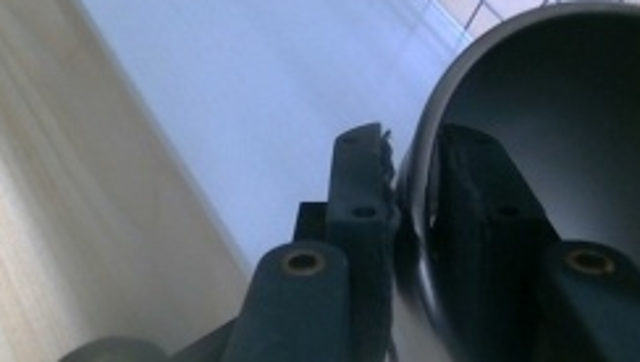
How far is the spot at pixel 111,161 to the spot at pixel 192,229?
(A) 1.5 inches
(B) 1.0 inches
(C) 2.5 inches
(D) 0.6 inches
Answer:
(A)
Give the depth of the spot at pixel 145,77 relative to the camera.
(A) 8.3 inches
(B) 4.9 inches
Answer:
(A)
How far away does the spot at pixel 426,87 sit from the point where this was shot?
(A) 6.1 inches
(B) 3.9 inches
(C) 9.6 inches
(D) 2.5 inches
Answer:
(C)
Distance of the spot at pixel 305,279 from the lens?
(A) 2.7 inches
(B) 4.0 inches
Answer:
(A)
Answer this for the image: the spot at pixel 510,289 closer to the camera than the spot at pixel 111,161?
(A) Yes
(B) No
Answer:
(A)
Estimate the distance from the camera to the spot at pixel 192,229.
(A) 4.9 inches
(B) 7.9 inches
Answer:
(B)
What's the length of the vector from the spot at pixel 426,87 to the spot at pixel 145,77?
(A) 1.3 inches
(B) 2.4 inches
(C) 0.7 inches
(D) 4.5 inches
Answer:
(D)
